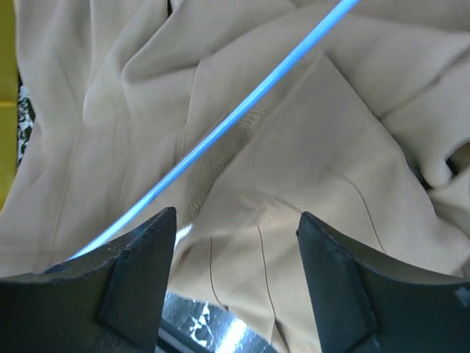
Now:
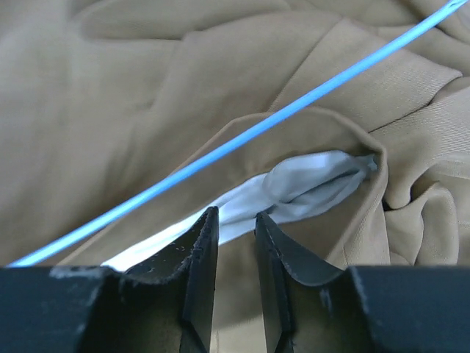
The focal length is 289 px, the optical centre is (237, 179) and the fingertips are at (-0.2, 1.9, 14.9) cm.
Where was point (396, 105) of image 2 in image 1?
[398, 90]
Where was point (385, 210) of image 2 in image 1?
[426, 189]
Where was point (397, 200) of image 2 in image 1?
[433, 176]
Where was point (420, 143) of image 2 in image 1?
[433, 125]
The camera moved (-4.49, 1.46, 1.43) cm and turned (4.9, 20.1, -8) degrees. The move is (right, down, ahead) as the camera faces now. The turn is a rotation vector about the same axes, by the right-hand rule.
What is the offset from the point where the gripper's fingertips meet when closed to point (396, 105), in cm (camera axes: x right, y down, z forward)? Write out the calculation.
Same point in image 1: (398, 90)
Lens distortion: small
Without the rotation = (398, 90) rotated by (-4.9, -20.1, 8) degrees = (289, 139)
Shift in x = 289 - 396 = -107 px
Pixels from centre = 289 - 237 = 52 px
Depth = (focal length * move right - pixels from centre * move ahead) / shift = (289 * (-4.49) - 52 * 1.43) / (-107) = (-1297.61 - 74.36) / (-107) = -1371.97 / (-107) = 12.8 cm
Right of the camera = (x - centre x) * depth / focal length = (396 - 237) * 12.8 / 289 = 7.0 cm
Down from the camera = (y - centre y) * depth / focal length = (105 - 179) * 12.8 / 289 = -3.3 cm
Offset = (right, down, depth) - fingertips = (7.0, -3.3, 12.8) - (-0.2, 1.9, 14.9) = (7.2, -5.2, -2.1) cm
Would closing now pinch that exact spot? no
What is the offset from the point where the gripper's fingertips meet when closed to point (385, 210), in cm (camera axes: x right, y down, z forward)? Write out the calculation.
Same point in image 1: (426, 189)
Lens distortion: small
Without the rotation = (426, 189) rotated by (-4.9, -20.1, 8) degrees = (301, 227)
Shift in x = 301 - 385 = -84 px
Pixels from centre = 301 - 237 = 64 px
Depth = (focal length * move right - pixels from centre * move ahead) / shift = (289 * (-4.49) - 64 * 1.43) / (-84) = (-1297.61 - 91.52) / (-84) = -1389.13 / (-84) = 16.5 cm
Right of the camera = (x - centre x) * depth / focal length = (385 - 237) * 16.5 / 289 = 8.4 cm
Down from the camera = (y - centre y) * depth / focal length = (210 - 179) * 16.5 / 289 = 1.8 cm
Offset = (right, down, depth) - fingertips = (8.4, 1.8, 16.5) - (-0.2, 1.9, 14.9) = (8.6, -0.1, 1.6) cm
Would closing now pinch that exact spot? no
